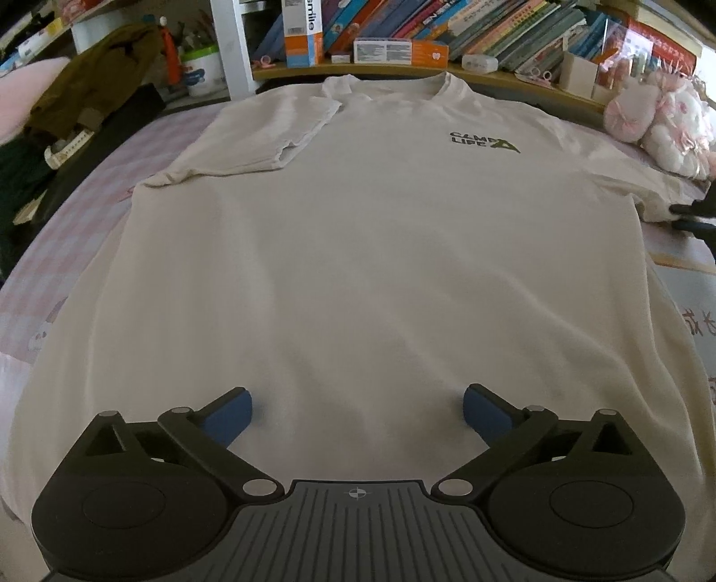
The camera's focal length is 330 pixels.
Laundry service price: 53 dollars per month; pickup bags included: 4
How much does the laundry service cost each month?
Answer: The laundry service costs 53 dollars per month.
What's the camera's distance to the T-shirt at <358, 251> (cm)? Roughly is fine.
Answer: about 21 cm
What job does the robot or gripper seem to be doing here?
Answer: Folding a shirt
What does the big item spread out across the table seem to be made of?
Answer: Soft fabric, likely cotton
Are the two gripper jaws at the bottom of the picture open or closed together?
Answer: They are open, with a wide gap between them.
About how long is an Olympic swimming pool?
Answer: 50 metres
